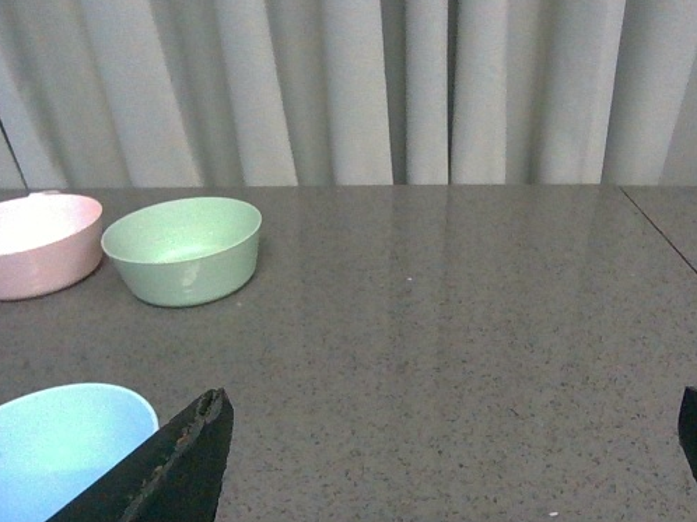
To point right at the blue cup, the image-frame shift for the gripper is down.
Along the tool axis, the blue cup sits beyond the tool tip by 7.7 centimeters.
Horizontally, the blue cup is offset from the gripper to the left.
